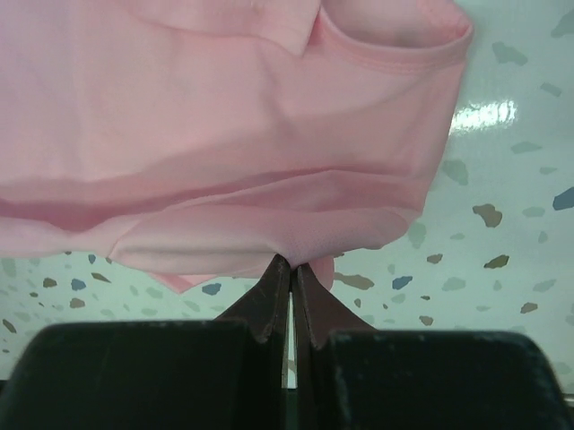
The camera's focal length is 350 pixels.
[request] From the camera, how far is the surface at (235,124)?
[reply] approximately 21.0 cm
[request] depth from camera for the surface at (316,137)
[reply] approximately 20.5 cm
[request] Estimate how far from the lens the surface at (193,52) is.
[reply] approximately 19.5 cm
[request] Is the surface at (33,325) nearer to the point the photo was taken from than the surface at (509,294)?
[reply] no
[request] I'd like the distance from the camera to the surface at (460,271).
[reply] approximately 23.5 cm
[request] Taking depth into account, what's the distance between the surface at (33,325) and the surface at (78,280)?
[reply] approximately 11.1 cm
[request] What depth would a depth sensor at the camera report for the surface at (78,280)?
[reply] approximately 31.8 cm
